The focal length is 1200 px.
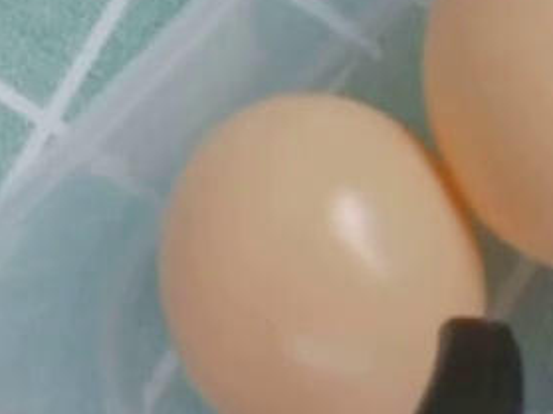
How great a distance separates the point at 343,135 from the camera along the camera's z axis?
0.163m

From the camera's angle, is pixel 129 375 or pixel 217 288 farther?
pixel 129 375

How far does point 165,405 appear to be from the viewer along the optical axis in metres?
0.210

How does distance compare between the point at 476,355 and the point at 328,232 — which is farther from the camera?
the point at 328,232

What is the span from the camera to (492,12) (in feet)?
0.495

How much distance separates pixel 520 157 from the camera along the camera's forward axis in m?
0.150

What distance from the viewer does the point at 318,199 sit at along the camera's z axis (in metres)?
0.159

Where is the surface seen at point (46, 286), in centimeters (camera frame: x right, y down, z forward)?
(-3.9, 1.3, 21.3)

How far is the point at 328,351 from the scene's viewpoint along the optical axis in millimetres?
159

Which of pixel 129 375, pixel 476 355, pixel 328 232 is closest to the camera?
pixel 476 355

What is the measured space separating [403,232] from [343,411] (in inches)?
0.99

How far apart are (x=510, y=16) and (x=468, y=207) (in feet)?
0.100

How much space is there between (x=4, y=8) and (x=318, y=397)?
98mm

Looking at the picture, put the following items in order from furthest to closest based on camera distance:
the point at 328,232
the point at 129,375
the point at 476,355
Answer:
the point at 129,375 > the point at 328,232 > the point at 476,355

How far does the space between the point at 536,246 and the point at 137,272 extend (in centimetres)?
7.9

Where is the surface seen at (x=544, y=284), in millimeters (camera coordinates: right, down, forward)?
(43, 12, 190)

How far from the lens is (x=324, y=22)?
0.198 m

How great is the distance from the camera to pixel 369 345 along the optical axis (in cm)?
15.9

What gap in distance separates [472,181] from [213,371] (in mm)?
44

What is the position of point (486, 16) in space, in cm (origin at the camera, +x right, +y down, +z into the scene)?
(2.7, -2.4, 15.1)

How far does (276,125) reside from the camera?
0.541ft

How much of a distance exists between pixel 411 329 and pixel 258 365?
0.069 feet
